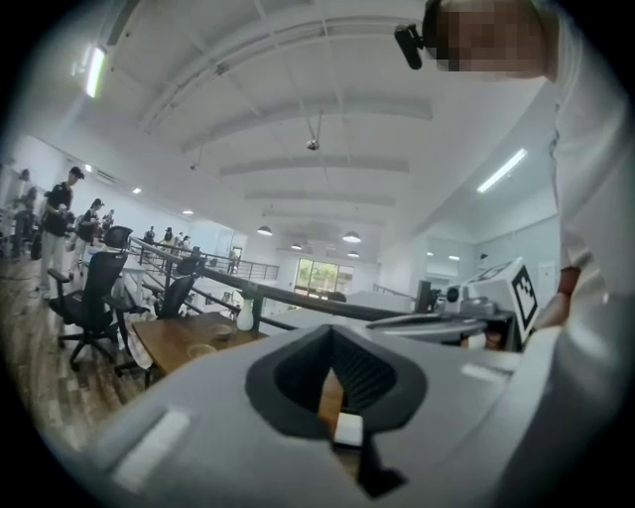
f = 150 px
Input: The spot at 288,138 and the spot at 313,244: which is further from the camera?
Output: The spot at 313,244.
Input: The spot at 317,111 and the spot at 444,186: which is further from the camera?
Output: The spot at 317,111.
Input: The spot at 320,277 and the spot at 357,383: which is further from the camera?
Output: The spot at 320,277.
Input: Quick one: depth of the spot at 264,250, in metres?
Output: 6.08 meters.
Input: The spot at 320,277 is how far from the spot at 313,244, in metres?
Output: 1.38 meters.
Input: Using depth, how far is the spot at 317,111 from the spot at 357,383, in metres?
Output: 2.97 meters.
Input: In the actual world, the spot at 288,138 is how far from the spot at 444,186, in metres?
Output: 3.08 meters.
